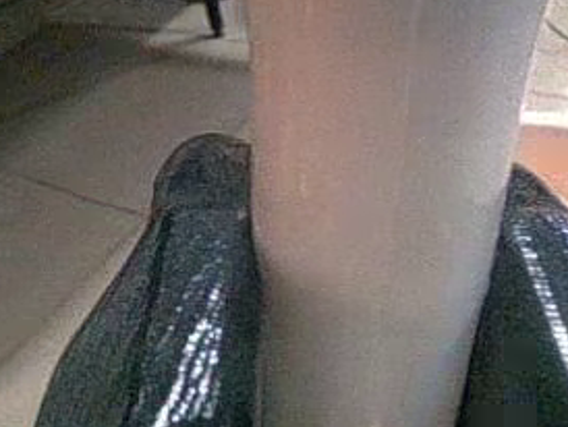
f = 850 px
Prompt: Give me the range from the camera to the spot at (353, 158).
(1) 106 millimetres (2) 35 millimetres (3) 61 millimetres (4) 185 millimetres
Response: 3

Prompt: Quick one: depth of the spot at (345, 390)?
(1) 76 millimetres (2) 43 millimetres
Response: 1

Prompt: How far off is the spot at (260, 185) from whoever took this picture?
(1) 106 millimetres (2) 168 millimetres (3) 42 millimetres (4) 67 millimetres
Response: 4

